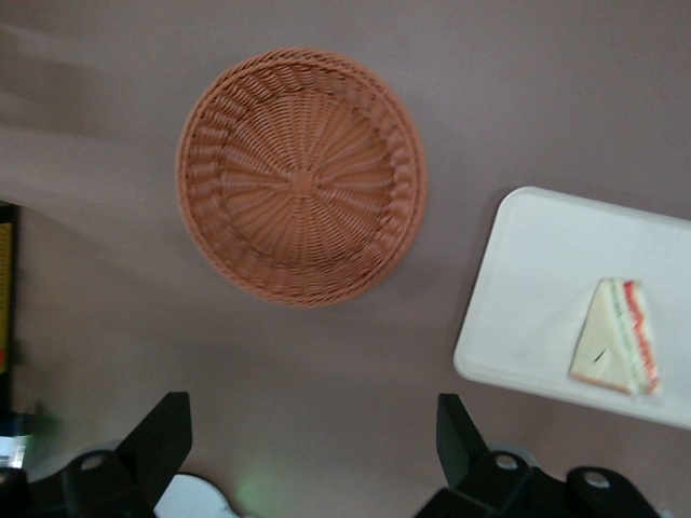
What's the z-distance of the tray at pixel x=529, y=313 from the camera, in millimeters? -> 558 mm.
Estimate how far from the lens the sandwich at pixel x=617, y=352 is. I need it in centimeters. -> 55.7 cm.
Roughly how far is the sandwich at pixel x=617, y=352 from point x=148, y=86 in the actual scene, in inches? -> 27.6 in.
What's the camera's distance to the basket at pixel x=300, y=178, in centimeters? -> 52.2 cm.
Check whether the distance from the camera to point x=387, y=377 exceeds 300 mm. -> Yes.
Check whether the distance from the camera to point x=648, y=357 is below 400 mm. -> No.
